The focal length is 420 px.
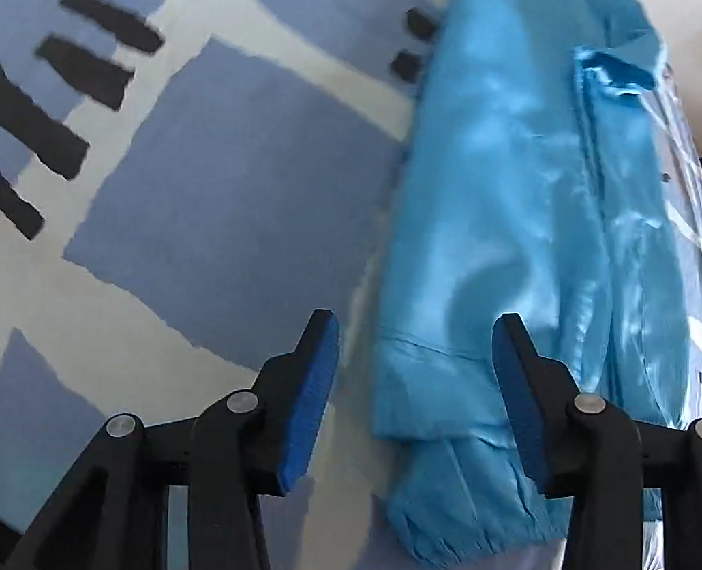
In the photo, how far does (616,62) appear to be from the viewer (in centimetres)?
31.4

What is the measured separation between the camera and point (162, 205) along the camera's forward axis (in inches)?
5.76

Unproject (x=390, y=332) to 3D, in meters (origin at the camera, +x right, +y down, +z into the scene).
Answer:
(0.015, 0.019, 0.162)

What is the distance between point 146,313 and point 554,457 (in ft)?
0.426

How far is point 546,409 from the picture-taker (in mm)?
77

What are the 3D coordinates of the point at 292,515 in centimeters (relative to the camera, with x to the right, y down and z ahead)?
(-2.4, 8.7, 14.0)

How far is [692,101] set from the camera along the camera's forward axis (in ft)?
4.554

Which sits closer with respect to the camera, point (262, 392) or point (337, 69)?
point (262, 392)

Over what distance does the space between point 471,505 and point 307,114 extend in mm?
187

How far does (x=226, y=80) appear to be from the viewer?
0.168 meters

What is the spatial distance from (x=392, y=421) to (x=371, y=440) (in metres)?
0.015

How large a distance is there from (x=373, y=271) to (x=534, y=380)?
106mm

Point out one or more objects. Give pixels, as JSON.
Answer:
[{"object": "bright blue jacket", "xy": [514, 208]}]

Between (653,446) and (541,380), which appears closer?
(653,446)

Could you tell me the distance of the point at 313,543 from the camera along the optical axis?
5.51 inches

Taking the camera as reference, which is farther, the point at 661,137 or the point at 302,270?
the point at 661,137

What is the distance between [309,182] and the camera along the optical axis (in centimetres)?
17.8

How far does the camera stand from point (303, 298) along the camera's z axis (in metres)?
0.165
